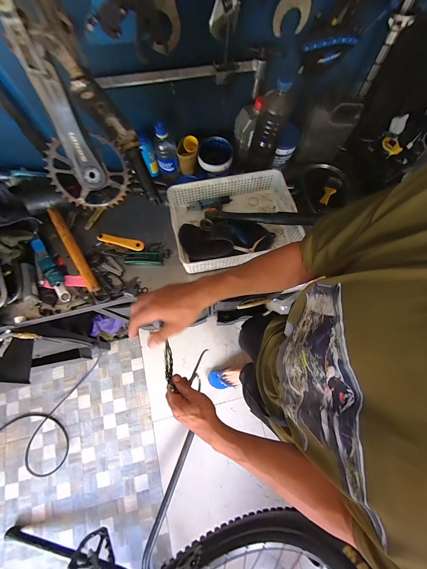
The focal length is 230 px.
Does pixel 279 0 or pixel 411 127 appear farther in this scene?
pixel 411 127

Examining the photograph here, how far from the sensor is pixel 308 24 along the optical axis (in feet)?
1.574

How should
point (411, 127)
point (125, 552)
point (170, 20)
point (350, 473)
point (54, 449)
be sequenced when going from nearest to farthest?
point (350, 473)
point (170, 20)
point (411, 127)
point (125, 552)
point (54, 449)

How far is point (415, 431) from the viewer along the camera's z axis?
0.165 meters

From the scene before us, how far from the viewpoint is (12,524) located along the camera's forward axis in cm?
106.2

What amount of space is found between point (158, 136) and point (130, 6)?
21.9 cm

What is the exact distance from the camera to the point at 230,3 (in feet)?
1.371

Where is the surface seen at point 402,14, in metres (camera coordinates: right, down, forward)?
(0.390, -0.556, 0.464)

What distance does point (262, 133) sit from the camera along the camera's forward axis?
0.561 metres

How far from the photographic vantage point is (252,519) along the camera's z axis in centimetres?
60.4

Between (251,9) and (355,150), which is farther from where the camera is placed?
(355,150)

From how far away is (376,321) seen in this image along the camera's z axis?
7.95 inches

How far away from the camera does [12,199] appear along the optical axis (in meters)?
0.623

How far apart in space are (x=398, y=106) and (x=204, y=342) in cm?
130.6

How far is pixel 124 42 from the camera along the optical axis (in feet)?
1.418

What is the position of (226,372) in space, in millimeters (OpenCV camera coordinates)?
(74, 499, 1276)

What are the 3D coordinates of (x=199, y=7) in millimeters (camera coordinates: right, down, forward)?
(-25, -512, 416)

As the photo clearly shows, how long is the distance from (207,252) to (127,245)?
22.5 centimetres

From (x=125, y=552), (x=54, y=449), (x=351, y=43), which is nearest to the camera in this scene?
(x=351, y=43)

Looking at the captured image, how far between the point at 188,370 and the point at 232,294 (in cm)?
104.8

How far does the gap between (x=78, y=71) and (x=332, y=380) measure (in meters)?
0.460

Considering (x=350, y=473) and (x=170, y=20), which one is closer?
(x=350, y=473)

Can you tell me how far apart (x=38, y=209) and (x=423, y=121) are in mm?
1156
